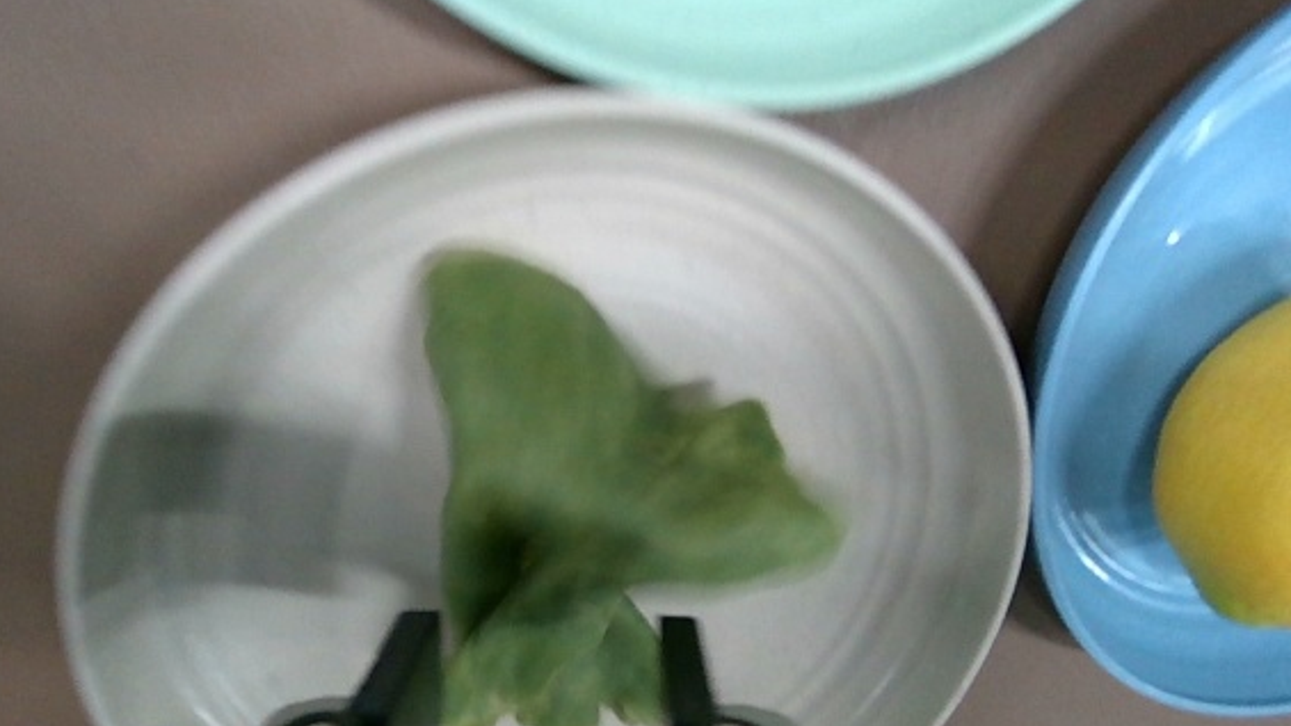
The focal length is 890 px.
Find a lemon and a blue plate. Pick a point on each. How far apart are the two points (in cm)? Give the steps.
Lemon: at (1244, 437), depth ~ 19.0 cm
Blue plate: at (1207, 227), depth ~ 20.2 cm
Gap across the image ~ 4.7 cm
Depth gap = 20.2 - 19.0 = 1.2 cm
Total distance = sqrt(gap across the image**2 + depth gap**2) = sqrt(4.7**2 + 1.2**2) = 4.9 cm
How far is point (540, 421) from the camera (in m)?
0.166
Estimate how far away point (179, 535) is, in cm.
17.0
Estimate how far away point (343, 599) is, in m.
0.191
